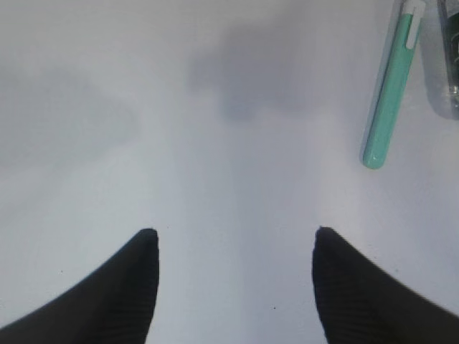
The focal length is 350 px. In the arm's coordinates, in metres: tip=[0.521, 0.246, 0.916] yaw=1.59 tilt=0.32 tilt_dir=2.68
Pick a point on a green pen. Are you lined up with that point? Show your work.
Green pen: pixel (402, 51)
Going straight down, the gripper lands at: (204, 190)
Offset right in the picture: about 0.144 m
Offset up in the picture: about 0.104 m
Picture right, in the arm's axes = (cos(yaw), sin(yaw)) = (cos(1.59), sin(1.59)) = (-0.019, 1.000)
Picture up, in the arm's axes = (-sin(yaw), cos(yaw)) = (-1.000, -0.019)
Move = offset right * picture right + offset up * picture up = 0.144 * (-0.019, 1.000) + 0.104 * (-1.000, -0.019) = (-0.107, 0.142) m
Target = tip + move = (0.521, 0.246) + (-0.107, 0.142) = (0.414, 0.388) m
Length of the move = sqrt((-0.107)^2 + 0.142^2) = 0.178 m
Lined up (within 0.02 m)? 0.178 >= 0.02, so no
